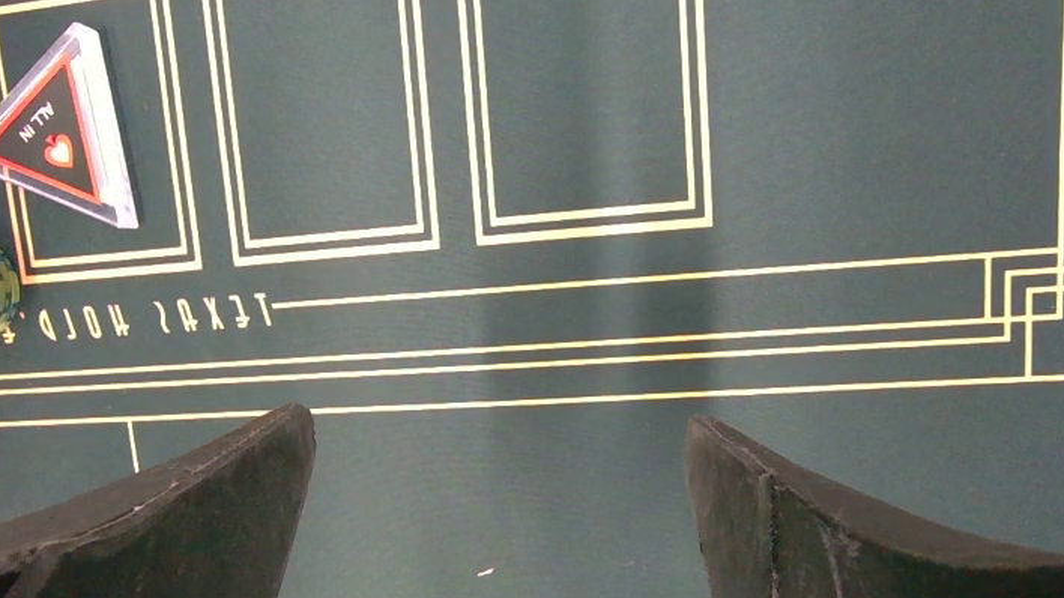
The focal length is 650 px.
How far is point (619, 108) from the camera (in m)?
0.209
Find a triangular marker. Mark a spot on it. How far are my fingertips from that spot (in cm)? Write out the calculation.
Where the fingertips would meet: pixel (495, 423), depth ≈ 14.9 cm
Triangular marker: pixel (42, 144), depth ≈ 23.1 cm
Forward = object depth − fingertip depth = 23.1 − 14.9 = 8.2 cm
Right of the fingertips ≈ -16.7 cm
Down from the fingertips ≈ -9.0 cm
Total distance = √(forward² + right² + down²) = √(8.2² + (-16.7)² + (-9.0)²) = 20.7 cm
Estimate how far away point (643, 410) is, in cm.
22.0
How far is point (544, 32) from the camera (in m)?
0.209
